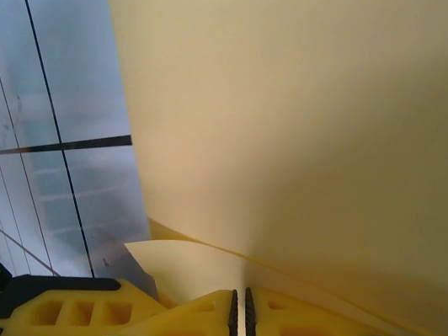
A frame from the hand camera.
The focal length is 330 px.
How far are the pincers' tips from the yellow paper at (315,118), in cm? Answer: ~5.6 cm
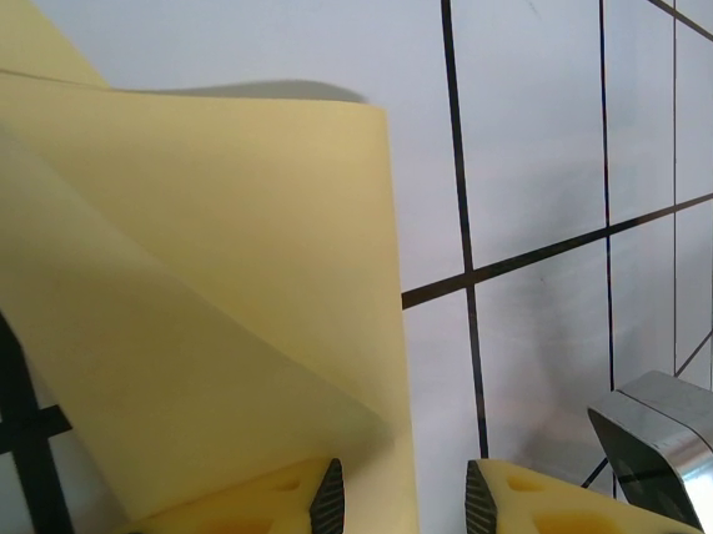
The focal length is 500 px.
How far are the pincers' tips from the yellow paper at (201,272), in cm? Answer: ~5.3 cm
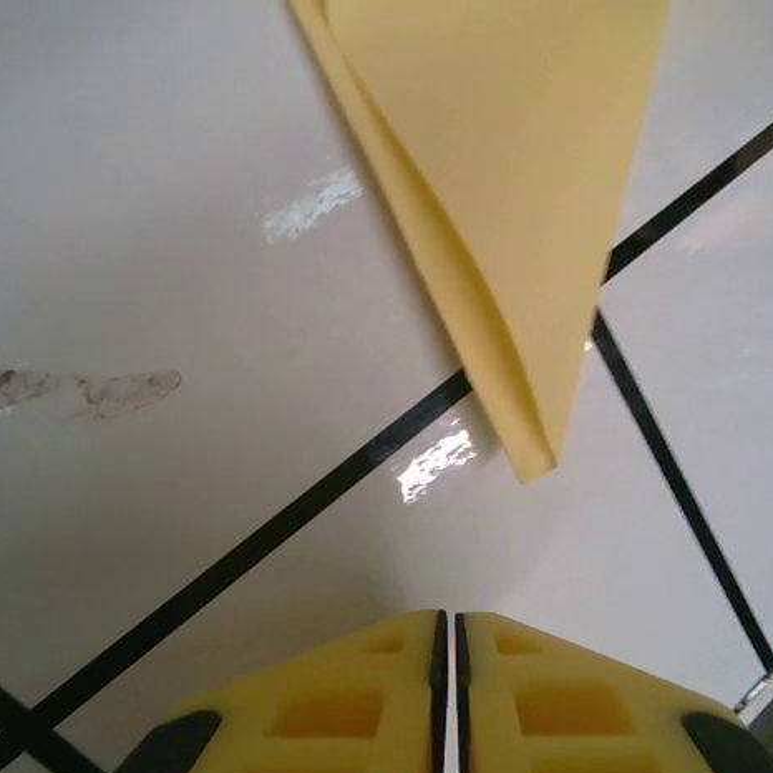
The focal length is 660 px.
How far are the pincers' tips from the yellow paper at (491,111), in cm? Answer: ~7.7 cm
